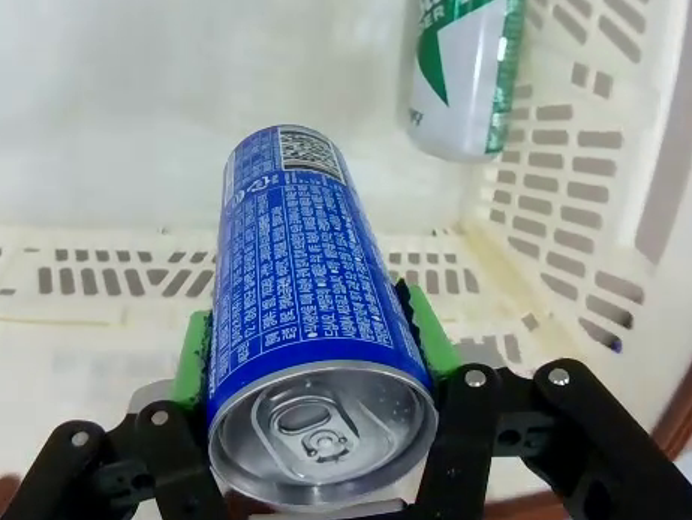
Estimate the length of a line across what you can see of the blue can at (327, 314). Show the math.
Actual size ≈ 4.5 cm
Edge pixels: (211, 321), (403, 310)
Size in pixels = √((403 - 211)² + (321 - 310)²) = 192 px
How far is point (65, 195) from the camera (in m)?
0.295
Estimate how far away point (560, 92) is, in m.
0.222
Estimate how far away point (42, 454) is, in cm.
9.0
